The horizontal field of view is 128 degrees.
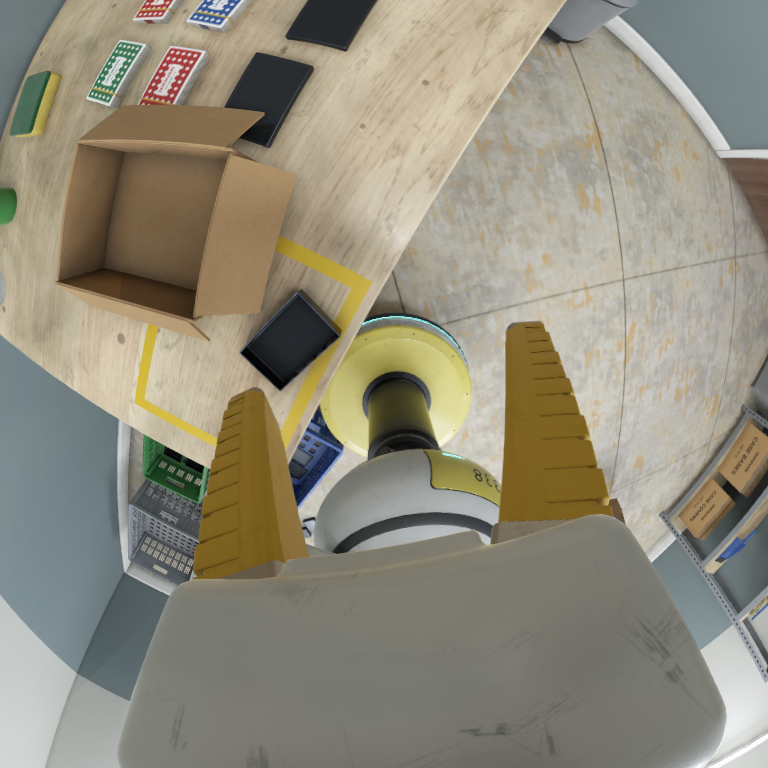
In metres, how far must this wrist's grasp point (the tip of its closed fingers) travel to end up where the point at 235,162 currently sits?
0.214

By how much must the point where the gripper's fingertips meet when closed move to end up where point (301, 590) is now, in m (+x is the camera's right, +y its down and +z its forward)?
(-0.014, 0.034, -0.123)

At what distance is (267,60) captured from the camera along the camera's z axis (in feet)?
0.730

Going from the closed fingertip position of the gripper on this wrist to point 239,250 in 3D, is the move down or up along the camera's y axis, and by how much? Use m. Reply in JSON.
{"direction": "up", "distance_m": 0.114}

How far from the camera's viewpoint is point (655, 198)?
0.938 m

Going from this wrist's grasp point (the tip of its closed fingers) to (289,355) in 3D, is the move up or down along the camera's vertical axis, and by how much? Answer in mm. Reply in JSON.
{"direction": "up", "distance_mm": 29}

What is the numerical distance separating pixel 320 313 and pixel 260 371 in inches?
3.68

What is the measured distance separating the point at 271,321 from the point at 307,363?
0.198 ft

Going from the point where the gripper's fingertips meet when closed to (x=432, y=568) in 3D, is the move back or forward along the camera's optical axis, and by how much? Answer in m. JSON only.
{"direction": "back", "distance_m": 0.123}

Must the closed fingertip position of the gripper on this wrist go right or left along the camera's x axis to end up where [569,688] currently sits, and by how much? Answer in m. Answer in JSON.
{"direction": "right", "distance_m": 0.019}

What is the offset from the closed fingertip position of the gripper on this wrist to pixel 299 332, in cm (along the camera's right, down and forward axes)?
(-9.2, -5.3, 19.0)

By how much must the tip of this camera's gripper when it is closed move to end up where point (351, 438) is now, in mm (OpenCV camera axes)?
(-100, 167, 861)

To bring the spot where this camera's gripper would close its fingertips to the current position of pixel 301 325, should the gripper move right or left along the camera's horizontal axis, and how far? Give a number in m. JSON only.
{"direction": "left", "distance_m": 0.089}

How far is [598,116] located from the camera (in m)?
0.815

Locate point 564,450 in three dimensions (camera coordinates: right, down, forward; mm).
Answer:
(42, 15, 71)

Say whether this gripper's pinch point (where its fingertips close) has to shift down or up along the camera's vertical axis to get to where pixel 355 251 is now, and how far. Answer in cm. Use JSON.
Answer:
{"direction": "up", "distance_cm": 13.1}

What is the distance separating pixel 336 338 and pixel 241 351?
10.6 centimetres

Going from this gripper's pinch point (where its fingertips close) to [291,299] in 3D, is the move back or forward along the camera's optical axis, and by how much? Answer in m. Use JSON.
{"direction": "forward", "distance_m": 0.162}

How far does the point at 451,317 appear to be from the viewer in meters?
1.154

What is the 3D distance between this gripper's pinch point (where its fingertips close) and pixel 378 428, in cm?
59.4
